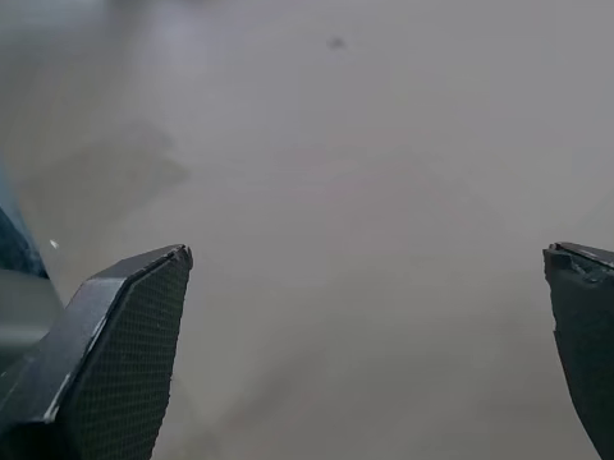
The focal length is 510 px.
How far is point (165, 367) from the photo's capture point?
0.087 metres

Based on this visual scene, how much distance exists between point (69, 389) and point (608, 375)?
2.95 inches

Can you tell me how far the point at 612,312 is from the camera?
0.244 feet

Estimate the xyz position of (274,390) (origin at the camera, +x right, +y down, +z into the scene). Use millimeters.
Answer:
(-9, 43, 136)

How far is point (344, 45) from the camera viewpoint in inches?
10.57

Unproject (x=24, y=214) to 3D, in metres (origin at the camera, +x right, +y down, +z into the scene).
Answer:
(-0.129, -0.007, 0.231)

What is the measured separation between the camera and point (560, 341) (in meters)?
0.092

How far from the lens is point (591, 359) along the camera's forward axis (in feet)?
0.263

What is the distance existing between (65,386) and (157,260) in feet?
0.105

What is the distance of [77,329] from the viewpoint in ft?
0.219

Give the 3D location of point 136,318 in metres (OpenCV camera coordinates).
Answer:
(-0.025, 0.013, 0.075)

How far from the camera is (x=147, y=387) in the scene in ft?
0.256

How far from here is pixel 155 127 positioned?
25.4cm

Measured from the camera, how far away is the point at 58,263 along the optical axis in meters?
0.207

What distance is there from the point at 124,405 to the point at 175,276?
30 millimetres

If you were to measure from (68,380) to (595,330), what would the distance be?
0.251ft
